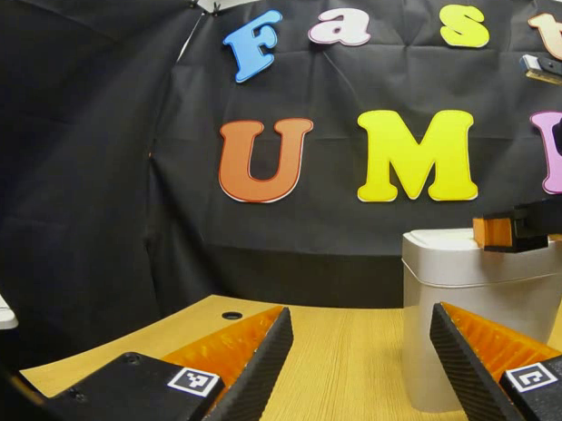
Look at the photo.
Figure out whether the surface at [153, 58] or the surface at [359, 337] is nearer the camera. the surface at [359, 337]
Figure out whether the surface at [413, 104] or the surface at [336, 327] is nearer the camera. the surface at [336, 327]
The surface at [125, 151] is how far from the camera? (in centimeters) 81.9 centimeters
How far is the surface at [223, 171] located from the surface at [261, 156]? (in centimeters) 12.8 centimeters
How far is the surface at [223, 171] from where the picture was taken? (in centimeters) 86.8 centimeters
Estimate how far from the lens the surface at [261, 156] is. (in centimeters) 84.3 centimeters
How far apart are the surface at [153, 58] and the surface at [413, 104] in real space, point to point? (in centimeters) 91.3 centimeters
